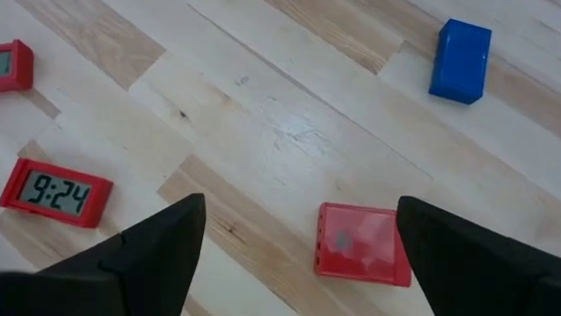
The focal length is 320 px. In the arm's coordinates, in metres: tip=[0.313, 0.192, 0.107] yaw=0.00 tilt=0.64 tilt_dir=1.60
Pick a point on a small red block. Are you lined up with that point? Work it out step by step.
Small red block: pixel (362, 254)
Spot straight below the gripper: (291, 228)
Gap right in the image ≈ 0.041 m
Gap up in the image ≈ -0.017 m
Image right, in the arm's axes = (cos(yaw), sin(yaw)) = (cos(0.00), sin(0.00)) = (1.000, 0.000)
Image up, in the arm's axes = (-sin(yaw), cos(yaw)) = (0.000, 1.000)
Move = gap right × image right + gap up × image up = 0.041 × (1.000, 0.000) + (-0.017) × (0.000, 1.000) = (0.041, -0.017) m
Goal = tip + move = (0.313, 0.192) + (0.041, -0.017) = (0.354, 0.175) m
Length of the move = √(0.041² + (-0.017)²) = 0.044 m
Lined up (within 0.02 m)? 0.044 ≥ 0.02, so no
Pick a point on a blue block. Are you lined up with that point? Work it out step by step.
Blue block: pixel (463, 38)
Spot straight below the gripper: (291, 228)
Gap right in the image ≈ 0.135 m
Gap up in the image ≈ 0.144 m
Image right, in the arm's axes = (cos(yaw), sin(yaw)) = (cos(0.00), sin(0.00)) = (1.000, 0.000)
Image up, in the arm's axes = (-sin(yaw), cos(yaw)) = (0.000, 1.000)
Move = gap right × image right + gap up × image up = 0.135 × (1.000, 0.000) + 0.144 × (0.000, 1.000) = (0.135, 0.144) m
Goal = tip + move = (0.313, 0.192) + (0.135, 0.144) = (0.448, 0.336) m
Length of the move = √(0.135² + 0.144²) = 0.197 m
Lined up (within 0.02 m)? 0.197 ≥ 0.02, so no
